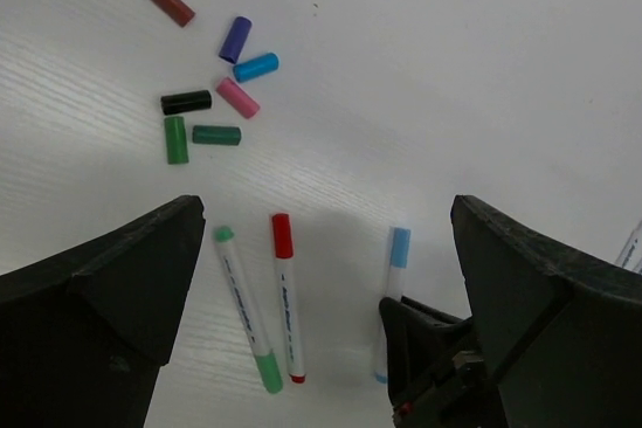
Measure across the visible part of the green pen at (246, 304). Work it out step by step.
Physical size ≈ 12.5 cm
Opposite edges: (220, 227), (276, 393)
Apparent size = √((276 - 220)² + (393 - 227)²) = 175 px
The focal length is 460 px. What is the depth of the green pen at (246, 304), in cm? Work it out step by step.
Depth = focal length × physical size / apparent size = 460 × 12.5 / 175 = 32.9 cm
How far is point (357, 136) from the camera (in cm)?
35.5
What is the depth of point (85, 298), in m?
0.08
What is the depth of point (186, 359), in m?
0.30
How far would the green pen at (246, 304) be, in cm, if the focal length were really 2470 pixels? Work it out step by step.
Depth = focal length × physical size / apparent size = 2470 × 12.5 / 175 = 176.4 cm
